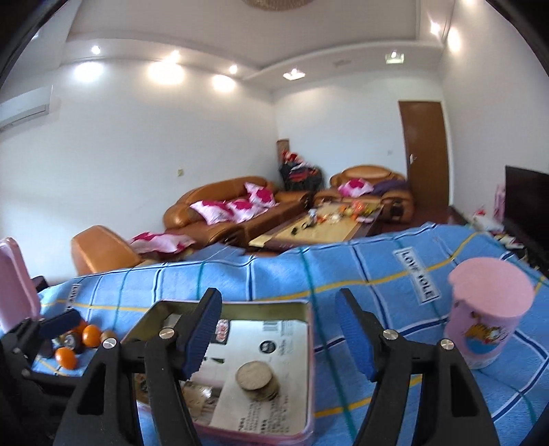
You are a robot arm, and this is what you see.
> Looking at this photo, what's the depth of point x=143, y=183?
~2.02 m
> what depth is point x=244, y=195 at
~2.97 m
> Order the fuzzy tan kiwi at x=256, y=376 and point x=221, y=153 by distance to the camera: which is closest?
the fuzzy tan kiwi at x=256, y=376
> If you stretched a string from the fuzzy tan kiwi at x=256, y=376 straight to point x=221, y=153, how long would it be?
~3.24 m
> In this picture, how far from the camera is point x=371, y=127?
~3.25 m
